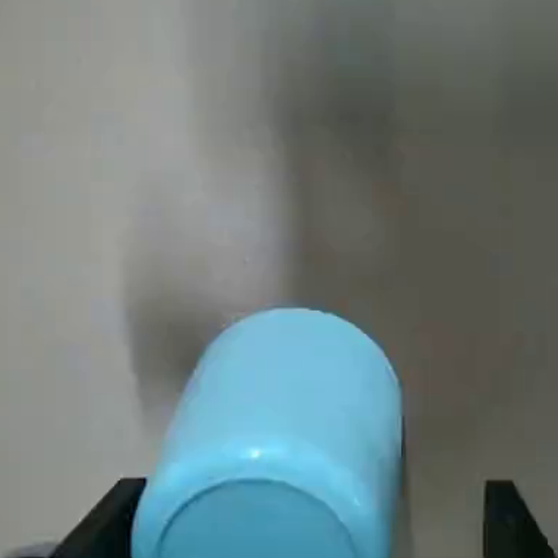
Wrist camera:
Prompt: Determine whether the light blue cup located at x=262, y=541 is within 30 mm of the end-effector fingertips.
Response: No.

